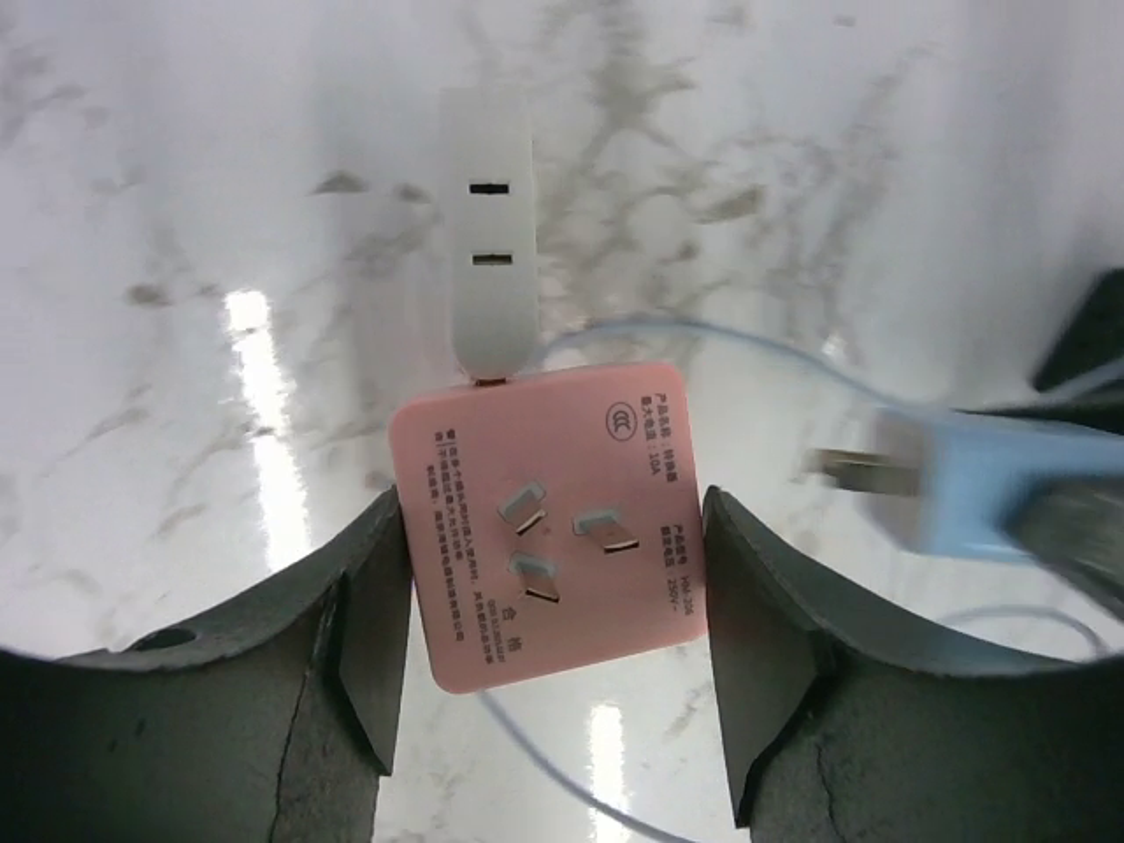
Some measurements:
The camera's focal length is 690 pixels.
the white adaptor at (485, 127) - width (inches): 0.6
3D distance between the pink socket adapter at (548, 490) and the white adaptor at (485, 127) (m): 0.068
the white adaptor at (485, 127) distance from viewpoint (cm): 12.3
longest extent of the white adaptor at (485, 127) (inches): 2.1
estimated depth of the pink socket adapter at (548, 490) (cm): 13.5
